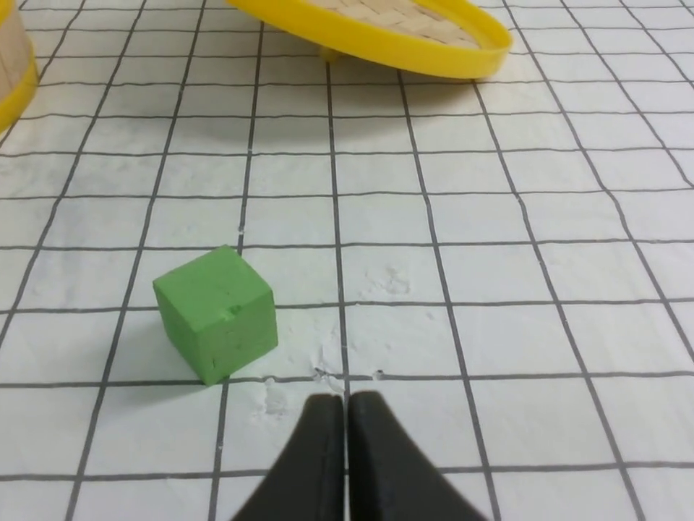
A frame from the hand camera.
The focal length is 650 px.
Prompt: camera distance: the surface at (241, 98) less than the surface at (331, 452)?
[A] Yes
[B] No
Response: B

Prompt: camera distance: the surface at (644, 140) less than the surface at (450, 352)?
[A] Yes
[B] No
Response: B

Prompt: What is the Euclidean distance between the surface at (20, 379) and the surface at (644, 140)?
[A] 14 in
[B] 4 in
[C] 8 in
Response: A

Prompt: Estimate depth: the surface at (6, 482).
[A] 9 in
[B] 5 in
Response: A

